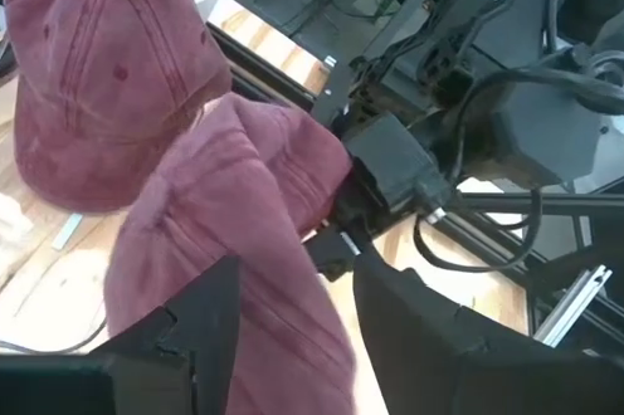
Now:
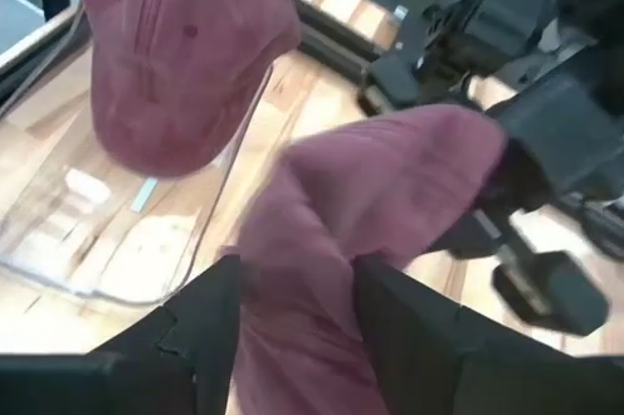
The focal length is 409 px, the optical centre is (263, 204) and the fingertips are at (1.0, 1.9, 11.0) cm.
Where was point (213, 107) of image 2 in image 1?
[142, 146]
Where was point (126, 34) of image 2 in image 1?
[52, 72]
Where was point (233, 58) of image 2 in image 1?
[162, 101]
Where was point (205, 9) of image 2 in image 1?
[136, 54]
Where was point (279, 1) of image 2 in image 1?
[210, 51]
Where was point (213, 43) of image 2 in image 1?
[142, 86]
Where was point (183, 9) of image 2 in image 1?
[113, 52]
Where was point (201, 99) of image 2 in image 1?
[130, 138]
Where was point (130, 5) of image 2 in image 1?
[57, 45]
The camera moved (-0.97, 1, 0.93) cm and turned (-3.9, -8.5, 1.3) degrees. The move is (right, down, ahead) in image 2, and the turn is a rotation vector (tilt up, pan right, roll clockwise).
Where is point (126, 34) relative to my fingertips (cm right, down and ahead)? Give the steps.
In image 1: (52, 72)
Lens distortion: small
With the camera's turn undone = (52, 72) rotated by (3.9, 8.5, -1.3) degrees = (117, 54)
Shift in y = 54 − 34 = 20 px
Pixels from centre = 54 − 204 = -150 px
Depth = (focal length × move down − pixels from centre × move ahead) ÷ shift = (409 × 1 − (-150) × 0.93) ÷ 20 = (409 − (-139.5)) ÷ 20 = 548.5 ÷ 20 = 27.4 cm
Right of the camera = (x − centre x) × depth ÷ focal length = (126 − 263) × 27.4 ÷ 409 = -9.2 cm
Down from the camera = (y − centre y) × depth ÷ focal length = (34 − 204) × 27.4 ÷ 409 = -11.4 cm
From the fingertips = (right, down, depth) − fingertips = (-9.2, -11.4, 27.4) − (1.0, 1.9, 11.0) = (-10.2, -13.3, 16.4) cm
If I closed now, would that point be between the fingertips? no
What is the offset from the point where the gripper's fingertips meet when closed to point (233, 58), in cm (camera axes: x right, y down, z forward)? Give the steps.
In image 1: (162, 101)
Lens distortion: small
With the camera's turn undone = (162, 101) rotated by (3.9, 8.5, -1.3) degrees = (221, 76)
Shift in y = 76 − 58 = 18 px
Pixels from centre = 76 − 204 = -128 px
Depth = (focal length × move down − pixels from centre × move ahead) ÷ shift = (409 × 1 − (-128) × 0.93) ÷ 18 = (409 − (-119.04)) ÷ 18 = 528.04 ÷ 18 = 29.3 cm
Right of the camera = (x − centre x) × depth ÷ focal length = (233 − 263) × 29.3 ÷ 409 = -2.1 cm
Down from the camera = (y − centre y) × depth ÷ focal length = (58 − 204) × 29.3 ÷ 409 = -10.5 cm
From the fingertips = (right, down, depth) − fingertips = (-2.1, -10.5, 29.3) − (1.0, 1.9, 11.0) = (-3.1, -12.4, 18.3) cm
If I closed now, would that point be between the fingertips? no
